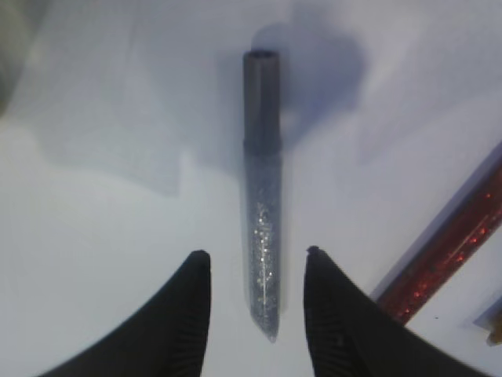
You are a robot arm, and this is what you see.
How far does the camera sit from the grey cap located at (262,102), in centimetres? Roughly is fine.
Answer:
13
